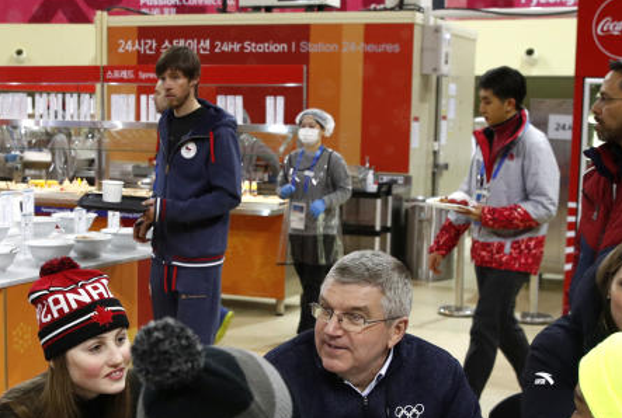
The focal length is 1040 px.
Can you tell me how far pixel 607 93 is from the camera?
359 cm

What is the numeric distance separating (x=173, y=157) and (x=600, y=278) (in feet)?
7.77

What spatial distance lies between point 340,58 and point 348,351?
6.76 metres

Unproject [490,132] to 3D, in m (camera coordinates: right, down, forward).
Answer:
(0.87, -0.37, 5.22)

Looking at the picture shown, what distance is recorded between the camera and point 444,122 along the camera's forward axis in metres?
9.27

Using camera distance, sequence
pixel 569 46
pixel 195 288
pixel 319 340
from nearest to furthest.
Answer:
pixel 319 340, pixel 195 288, pixel 569 46

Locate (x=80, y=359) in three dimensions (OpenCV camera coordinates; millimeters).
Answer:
(-487, 320, 2150)

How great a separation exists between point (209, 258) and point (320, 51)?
4606 mm

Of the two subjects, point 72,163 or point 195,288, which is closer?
point 195,288

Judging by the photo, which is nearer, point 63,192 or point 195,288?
point 195,288

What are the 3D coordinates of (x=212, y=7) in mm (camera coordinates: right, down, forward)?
(-1535, -3125, 16176)

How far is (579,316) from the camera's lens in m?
2.86

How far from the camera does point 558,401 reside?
2.71 m

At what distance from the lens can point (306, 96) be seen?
9.10 m

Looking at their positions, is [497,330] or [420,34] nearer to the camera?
[497,330]

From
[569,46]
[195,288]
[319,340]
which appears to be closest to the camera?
[319,340]

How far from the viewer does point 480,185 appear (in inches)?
222

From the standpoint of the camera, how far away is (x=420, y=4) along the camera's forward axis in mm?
8995

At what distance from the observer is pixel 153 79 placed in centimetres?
908

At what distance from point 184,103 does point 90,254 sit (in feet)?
2.89

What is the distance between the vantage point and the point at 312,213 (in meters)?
6.56

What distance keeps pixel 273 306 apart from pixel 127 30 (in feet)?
10.5

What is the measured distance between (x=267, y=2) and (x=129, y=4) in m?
7.24
